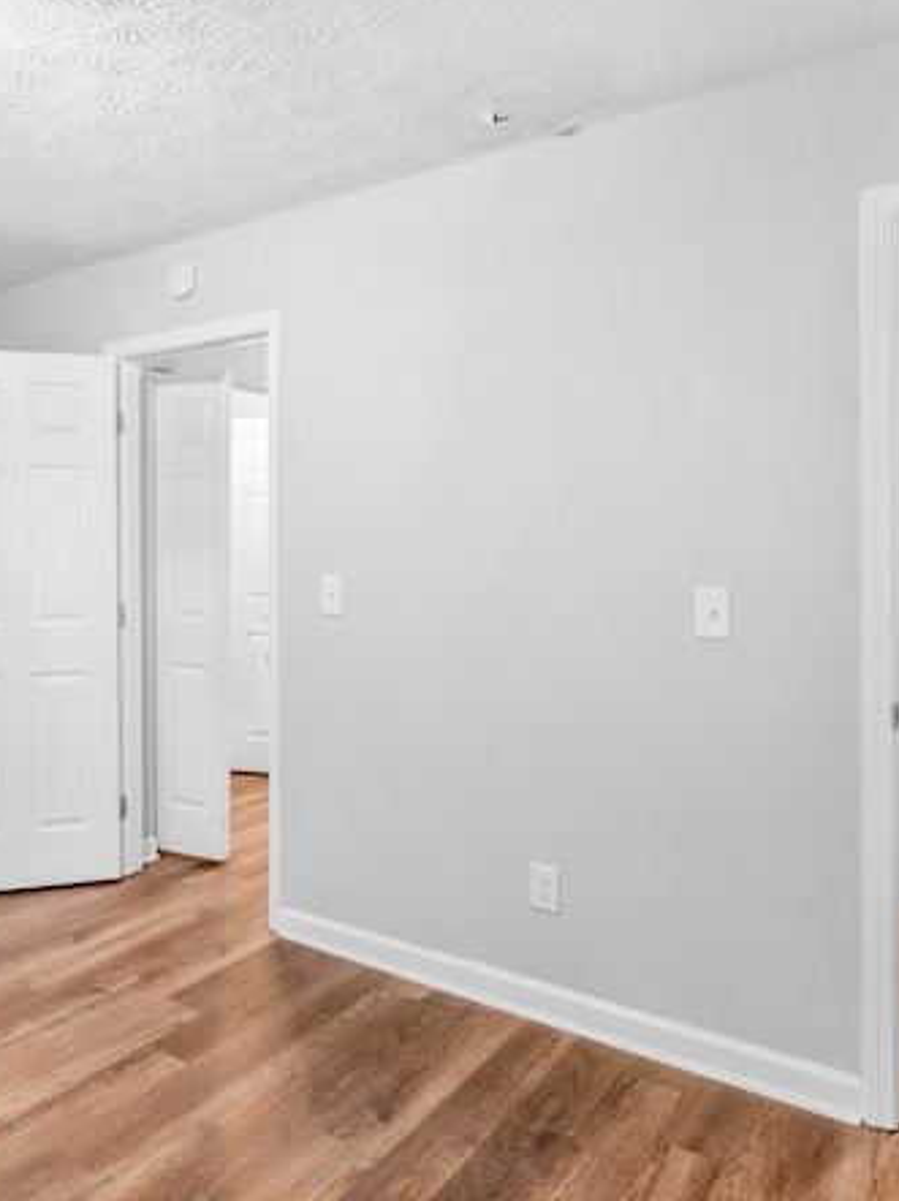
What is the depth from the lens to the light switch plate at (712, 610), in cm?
240.0
